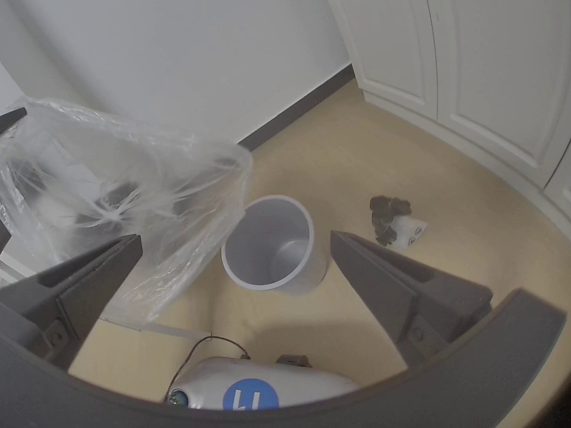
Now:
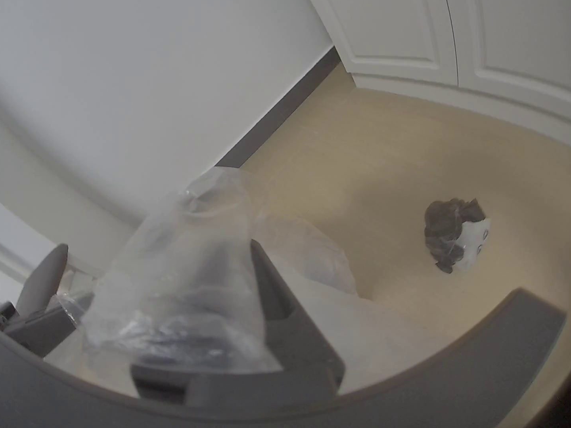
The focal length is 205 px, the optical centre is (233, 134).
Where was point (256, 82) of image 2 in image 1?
[283, 81]
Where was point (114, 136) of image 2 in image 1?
[165, 108]
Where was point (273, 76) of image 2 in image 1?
[298, 79]
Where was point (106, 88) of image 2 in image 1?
[165, 71]
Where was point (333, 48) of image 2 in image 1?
[350, 65]
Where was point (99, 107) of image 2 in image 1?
[158, 84]
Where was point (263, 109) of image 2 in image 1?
[286, 104]
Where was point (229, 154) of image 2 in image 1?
[252, 135]
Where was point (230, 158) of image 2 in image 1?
[252, 138]
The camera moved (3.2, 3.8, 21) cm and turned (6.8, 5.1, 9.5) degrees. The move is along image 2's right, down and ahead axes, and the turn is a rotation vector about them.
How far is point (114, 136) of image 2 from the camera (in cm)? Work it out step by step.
In image 1: (165, 108)
Lens distortion: too large to triangulate
Depth ~ 66.8 cm
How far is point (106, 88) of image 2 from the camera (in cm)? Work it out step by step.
In image 1: (165, 71)
Lens distortion: too large to triangulate
Depth ~ 61.6 cm
